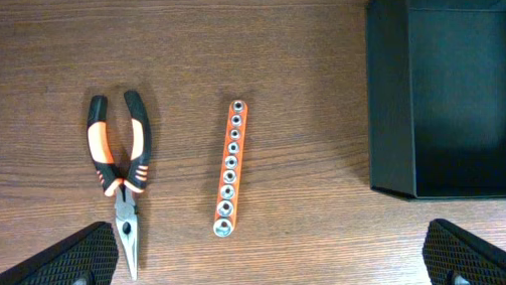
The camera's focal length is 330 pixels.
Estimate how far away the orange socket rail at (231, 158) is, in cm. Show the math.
Real span ≈ 12.0 cm
Endpoints: (223, 236), (238, 101)
Span in pixels = √((238 - 223)² + (236 - 101)²) = 136 px
Depth = focal length · real span / span in pixels = 330 · 12.0 / 136 = 29.1 cm
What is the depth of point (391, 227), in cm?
30.5
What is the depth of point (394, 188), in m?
0.259
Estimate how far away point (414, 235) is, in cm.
30.5
